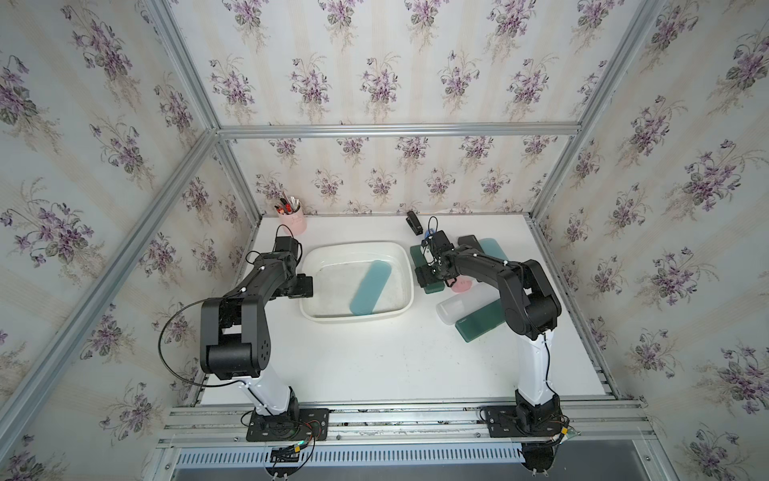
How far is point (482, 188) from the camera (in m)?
1.191
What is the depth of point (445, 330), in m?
0.918
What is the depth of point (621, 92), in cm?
83.8
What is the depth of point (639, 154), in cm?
79.0
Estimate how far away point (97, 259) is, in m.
0.585
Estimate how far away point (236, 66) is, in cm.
83.2
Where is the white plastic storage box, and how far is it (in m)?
(339, 268), 1.060 m
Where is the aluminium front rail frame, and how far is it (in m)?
(604, 434), 0.742 m
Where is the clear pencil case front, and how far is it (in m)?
(450, 310), 0.943 m
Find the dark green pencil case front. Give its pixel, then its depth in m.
(472, 326), 0.909 m
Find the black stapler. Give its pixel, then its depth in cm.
(413, 222), 116.3 cm
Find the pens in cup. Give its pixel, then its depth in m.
(284, 208), 1.073 m
